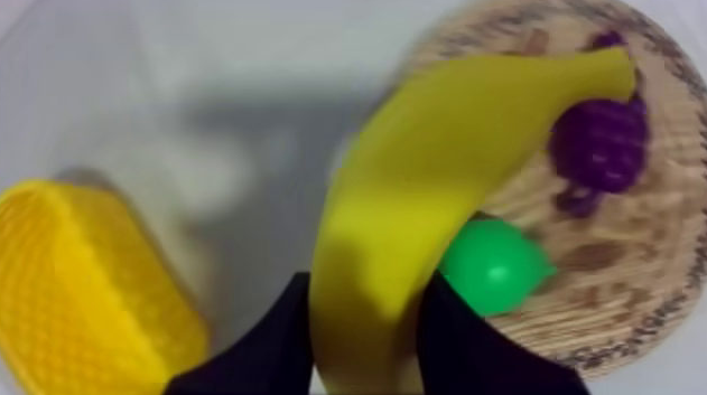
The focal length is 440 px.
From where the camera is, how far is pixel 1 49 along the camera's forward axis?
0.38 metres

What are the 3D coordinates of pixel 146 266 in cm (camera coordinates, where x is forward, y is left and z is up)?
(30.3, 15.9, -5.3)

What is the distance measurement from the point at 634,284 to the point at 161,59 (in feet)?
1.52

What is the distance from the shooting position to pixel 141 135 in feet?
1.17

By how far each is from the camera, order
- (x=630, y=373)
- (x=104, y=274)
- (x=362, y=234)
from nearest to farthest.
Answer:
(x=362, y=234), (x=104, y=274), (x=630, y=373)

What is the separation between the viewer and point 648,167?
300 mm

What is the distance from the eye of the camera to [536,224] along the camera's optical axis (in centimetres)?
32.4

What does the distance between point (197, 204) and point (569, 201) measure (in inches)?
12.21

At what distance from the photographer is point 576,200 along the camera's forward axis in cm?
31.7

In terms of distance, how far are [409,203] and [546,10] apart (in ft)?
0.92

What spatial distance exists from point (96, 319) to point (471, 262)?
0.36 metres

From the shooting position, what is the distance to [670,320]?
0.31 metres

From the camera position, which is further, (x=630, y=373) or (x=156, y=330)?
(x=630, y=373)

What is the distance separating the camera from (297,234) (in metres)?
0.35

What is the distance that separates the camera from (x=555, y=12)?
29.3 cm

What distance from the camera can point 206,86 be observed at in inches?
13.69

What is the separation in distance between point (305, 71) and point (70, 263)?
0.30 metres

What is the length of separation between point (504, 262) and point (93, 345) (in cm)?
39.9

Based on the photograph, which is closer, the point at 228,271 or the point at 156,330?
the point at 156,330

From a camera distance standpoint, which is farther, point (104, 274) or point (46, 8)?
point (46, 8)

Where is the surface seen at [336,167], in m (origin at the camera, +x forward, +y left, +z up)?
(0.339, 0.013, 0.024)

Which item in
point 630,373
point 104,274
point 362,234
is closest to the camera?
point 362,234

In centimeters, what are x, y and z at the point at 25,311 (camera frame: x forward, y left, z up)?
(32.9, 32.8, -11.2)
